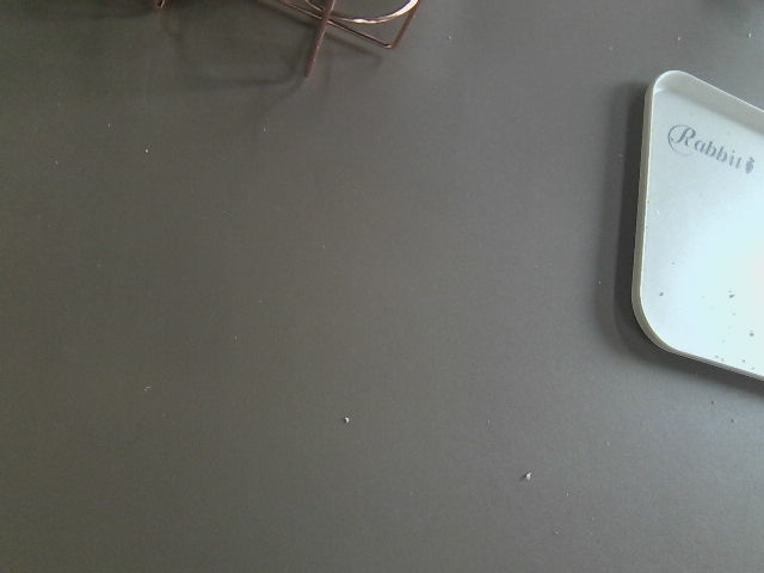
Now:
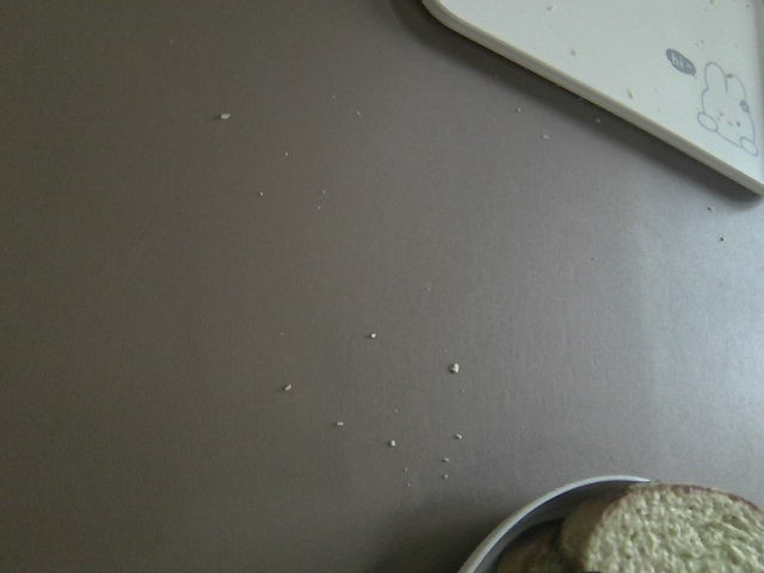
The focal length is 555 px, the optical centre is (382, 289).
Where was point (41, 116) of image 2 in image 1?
[427, 524]
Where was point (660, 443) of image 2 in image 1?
out of view
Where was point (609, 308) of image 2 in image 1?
out of view
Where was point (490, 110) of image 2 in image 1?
[693, 424]
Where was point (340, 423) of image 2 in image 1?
out of view
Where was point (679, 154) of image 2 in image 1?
out of view
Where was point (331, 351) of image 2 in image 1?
out of view
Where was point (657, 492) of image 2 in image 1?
out of view
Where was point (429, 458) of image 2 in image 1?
out of view
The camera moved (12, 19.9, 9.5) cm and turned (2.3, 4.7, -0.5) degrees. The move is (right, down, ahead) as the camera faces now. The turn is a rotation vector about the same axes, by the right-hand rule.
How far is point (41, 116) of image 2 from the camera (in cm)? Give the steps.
In image 1: (427, 524)
Lens distortion: small
Corrected for the turn = (427, 524) rotated by (-2.3, -4.7, 0.5) degrees = (380, 550)
Disparity in y = 550 - 116 = 434 px
Pixels from centre = 550 - 289 = 261 px
Depth = (focal length * move down - pixels from centre * move ahead) / disparity = (555 * 19.9 - 261 * 9.5) / 434 = (11044.5 - 2479.5) / 434 = 8565 / 434 = 19.7 cm
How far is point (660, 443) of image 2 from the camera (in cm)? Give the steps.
In image 1: out of view, so can't triangulate
Depth ~ 27.4 cm
